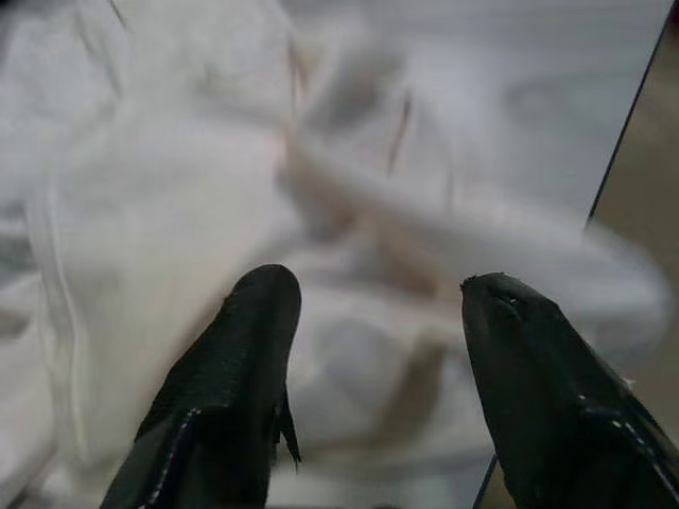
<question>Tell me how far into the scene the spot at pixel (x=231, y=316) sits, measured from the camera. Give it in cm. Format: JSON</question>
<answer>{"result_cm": 7}</answer>
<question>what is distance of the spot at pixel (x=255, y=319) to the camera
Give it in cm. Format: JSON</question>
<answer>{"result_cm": 7}</answer>
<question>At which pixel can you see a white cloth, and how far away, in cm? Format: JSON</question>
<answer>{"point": [350, 265], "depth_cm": 15}</answer>
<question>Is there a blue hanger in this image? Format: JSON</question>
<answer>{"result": false}</answer>
